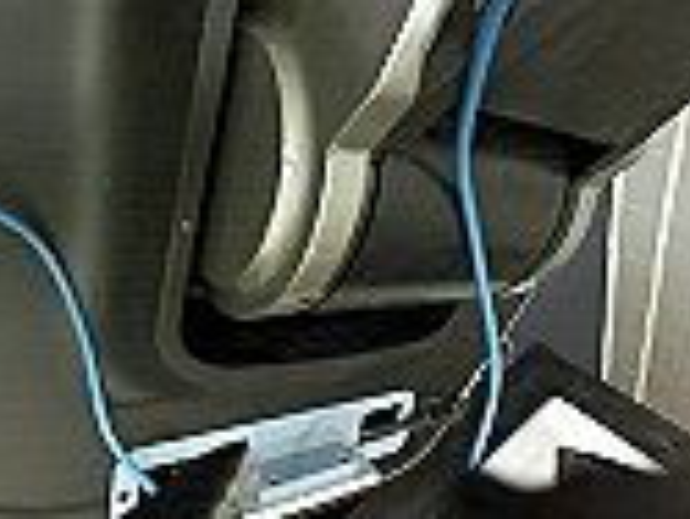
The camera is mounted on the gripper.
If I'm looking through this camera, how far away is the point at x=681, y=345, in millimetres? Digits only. 1322
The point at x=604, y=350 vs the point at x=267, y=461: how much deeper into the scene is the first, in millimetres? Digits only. 1277
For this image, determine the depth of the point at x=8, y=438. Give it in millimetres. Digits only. 204
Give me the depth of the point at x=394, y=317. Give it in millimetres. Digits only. 338
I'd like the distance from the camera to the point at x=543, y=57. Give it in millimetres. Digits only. 151
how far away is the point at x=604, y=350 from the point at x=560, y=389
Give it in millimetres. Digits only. 808
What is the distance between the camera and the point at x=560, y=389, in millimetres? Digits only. 892
